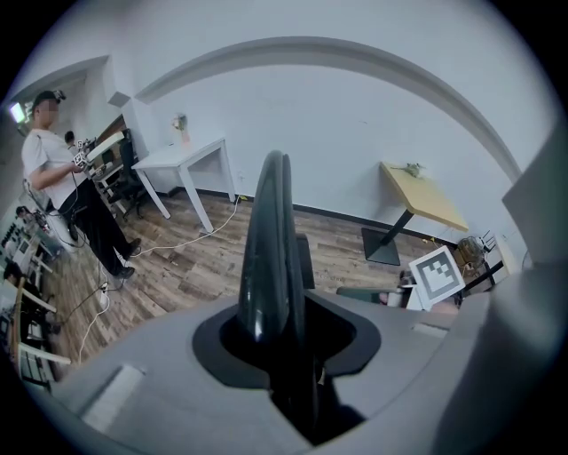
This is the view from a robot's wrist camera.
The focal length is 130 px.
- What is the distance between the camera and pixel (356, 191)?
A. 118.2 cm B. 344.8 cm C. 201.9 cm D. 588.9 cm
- A. 118.2 cm
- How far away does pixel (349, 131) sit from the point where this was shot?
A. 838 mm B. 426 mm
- A. 838 mm
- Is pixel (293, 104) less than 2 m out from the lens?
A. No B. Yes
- B. Yes
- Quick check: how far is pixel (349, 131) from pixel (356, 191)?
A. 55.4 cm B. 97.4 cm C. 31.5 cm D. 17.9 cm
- A. 55.4 cm
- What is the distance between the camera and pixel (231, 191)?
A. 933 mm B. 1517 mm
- B. 1517 mm
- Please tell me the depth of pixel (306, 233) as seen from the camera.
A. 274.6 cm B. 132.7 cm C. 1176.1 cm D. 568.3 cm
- B. 132.7 cm
